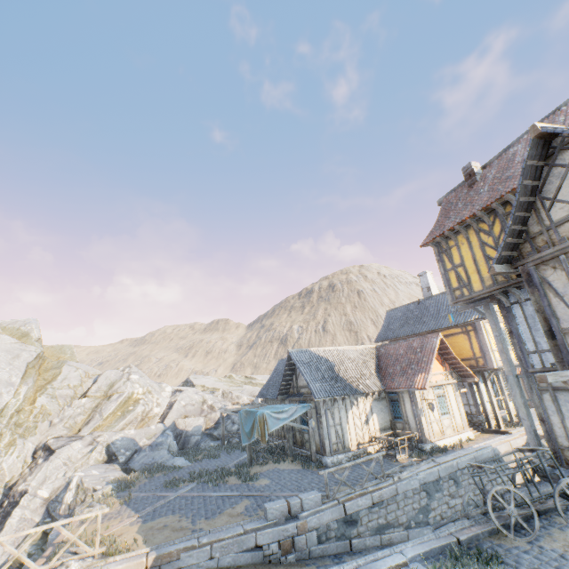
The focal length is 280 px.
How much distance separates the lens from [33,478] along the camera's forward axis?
17625 millimetres

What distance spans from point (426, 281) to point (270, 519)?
71.0 ft

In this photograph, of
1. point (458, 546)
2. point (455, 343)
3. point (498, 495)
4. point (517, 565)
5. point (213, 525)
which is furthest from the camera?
point (455, 343)

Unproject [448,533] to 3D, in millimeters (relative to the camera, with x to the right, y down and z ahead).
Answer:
(4626, 7033, 8023)

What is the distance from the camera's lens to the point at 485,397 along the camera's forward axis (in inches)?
784

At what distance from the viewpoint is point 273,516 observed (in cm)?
966

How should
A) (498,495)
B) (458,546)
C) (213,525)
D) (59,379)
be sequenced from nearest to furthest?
(458,546), (498,495), (213,525), (59,379)

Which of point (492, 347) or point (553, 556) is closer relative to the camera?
point (553, 556)

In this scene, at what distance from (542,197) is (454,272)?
498cm

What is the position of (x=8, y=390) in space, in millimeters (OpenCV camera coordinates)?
(-20361, 7836, 20984)

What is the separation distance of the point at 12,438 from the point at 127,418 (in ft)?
22.8

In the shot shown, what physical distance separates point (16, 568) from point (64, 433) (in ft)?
29.2

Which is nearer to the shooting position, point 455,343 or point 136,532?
point 136,532

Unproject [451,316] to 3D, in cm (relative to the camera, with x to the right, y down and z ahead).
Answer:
(792, 154, 1352)

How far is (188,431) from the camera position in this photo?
2459cm

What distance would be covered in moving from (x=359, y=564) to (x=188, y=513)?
737 centimetres

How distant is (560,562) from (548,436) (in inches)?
171

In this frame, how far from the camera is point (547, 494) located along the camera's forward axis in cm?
796

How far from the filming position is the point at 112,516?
11750mm

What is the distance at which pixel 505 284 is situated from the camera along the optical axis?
10.3 metres

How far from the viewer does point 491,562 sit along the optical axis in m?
6.59

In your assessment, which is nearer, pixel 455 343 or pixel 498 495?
pixel 498 495

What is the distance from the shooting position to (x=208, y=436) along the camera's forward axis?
2436 centimetres
